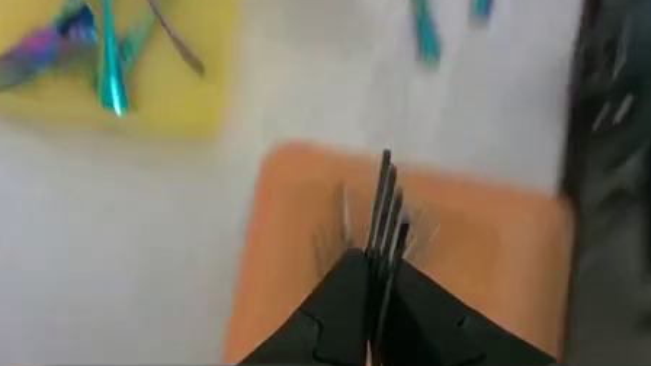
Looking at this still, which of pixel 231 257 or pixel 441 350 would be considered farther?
pixel 231 257

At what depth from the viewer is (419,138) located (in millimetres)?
347

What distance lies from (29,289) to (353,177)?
8.92 inches

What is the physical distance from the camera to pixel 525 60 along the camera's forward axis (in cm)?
36.6

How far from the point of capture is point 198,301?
1.031 feet

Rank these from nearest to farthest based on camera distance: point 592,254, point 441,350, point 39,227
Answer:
point 441,350 < point 39,227 < point 592,254

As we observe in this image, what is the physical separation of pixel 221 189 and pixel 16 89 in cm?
15.2

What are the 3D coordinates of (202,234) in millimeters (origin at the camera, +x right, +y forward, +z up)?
(-84, 320, -35)

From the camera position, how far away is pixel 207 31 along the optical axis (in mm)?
336

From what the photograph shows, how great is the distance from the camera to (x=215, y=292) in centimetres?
31.6

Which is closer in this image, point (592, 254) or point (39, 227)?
point (39, 227)

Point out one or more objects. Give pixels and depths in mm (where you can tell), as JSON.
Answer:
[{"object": "tines", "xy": [382, 198]}, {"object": "orange mat", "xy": [484, 249], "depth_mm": 340}]

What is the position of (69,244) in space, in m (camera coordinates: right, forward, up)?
(-0.169, 0.309, -0.041)

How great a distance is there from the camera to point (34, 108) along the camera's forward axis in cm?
31.6

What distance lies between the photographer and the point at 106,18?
1.066ft

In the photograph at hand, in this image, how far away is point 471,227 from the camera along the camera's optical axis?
1.120 ft

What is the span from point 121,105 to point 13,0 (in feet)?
0.35

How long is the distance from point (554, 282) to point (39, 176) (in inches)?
14.50
